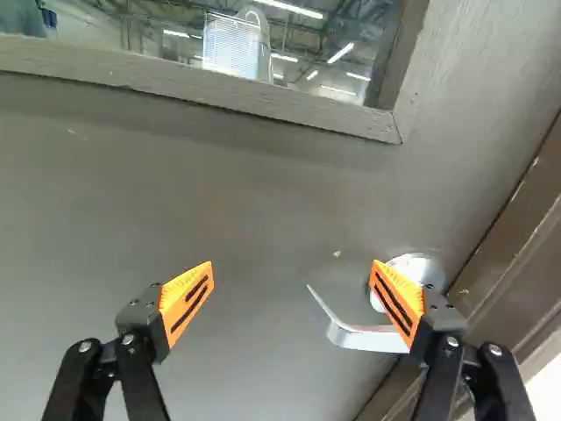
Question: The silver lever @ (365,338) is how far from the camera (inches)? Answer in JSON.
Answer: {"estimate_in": 7.3}

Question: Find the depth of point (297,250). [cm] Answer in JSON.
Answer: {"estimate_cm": 22.4}

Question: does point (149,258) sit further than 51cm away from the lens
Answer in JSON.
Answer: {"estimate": false}

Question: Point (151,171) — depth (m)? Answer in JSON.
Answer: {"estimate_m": 0.178}

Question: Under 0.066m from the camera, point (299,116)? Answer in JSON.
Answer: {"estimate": false}

